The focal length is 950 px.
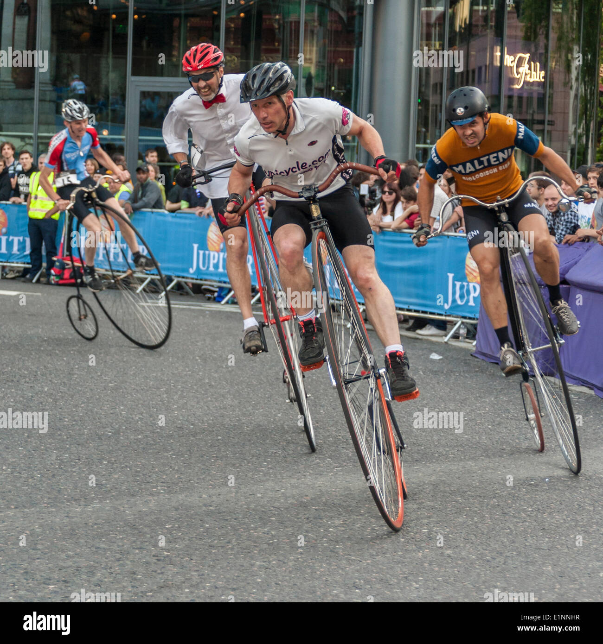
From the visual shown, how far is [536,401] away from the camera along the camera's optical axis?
21.4 ft

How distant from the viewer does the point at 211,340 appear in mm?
10977

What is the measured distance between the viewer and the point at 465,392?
28.2 ft

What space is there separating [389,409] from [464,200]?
213 cm

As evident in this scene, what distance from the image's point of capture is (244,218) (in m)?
7.00

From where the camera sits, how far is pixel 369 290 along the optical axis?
5363mm

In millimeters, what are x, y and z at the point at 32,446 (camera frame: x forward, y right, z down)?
(6414, -1823, 844)

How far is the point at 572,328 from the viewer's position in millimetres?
6410

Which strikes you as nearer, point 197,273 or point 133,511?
point 133,511

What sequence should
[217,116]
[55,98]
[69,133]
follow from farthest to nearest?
[55,98] → [69,133] → [217,116]

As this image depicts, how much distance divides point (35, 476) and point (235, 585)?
2.14 metres

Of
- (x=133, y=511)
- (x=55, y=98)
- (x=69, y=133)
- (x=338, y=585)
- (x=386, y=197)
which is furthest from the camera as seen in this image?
(x=55, y=98)

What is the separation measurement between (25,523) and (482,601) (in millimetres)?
2358

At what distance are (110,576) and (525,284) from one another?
11.5ft

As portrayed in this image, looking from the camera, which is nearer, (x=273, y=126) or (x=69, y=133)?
(x=273, y=126)

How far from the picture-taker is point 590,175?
39.5ft

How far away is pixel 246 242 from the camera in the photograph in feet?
23.0

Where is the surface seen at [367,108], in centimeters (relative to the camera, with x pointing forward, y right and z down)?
(2200, 154, -497)

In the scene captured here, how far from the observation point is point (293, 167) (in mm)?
5445

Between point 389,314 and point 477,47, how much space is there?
64.5 feet

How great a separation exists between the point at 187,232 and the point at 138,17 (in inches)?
398
